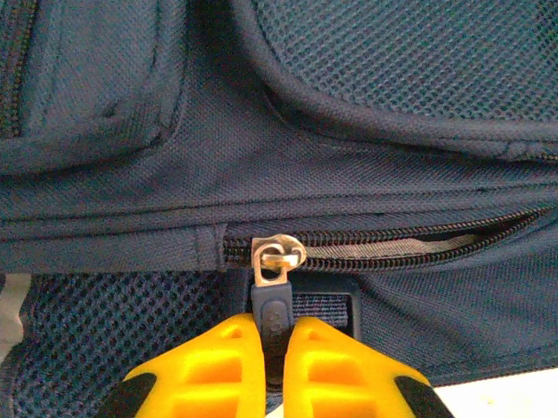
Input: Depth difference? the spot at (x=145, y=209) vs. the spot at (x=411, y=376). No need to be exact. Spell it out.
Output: One inch
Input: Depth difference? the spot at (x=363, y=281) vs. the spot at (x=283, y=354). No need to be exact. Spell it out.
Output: One inch
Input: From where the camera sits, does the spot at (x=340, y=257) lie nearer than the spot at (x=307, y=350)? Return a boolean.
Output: False
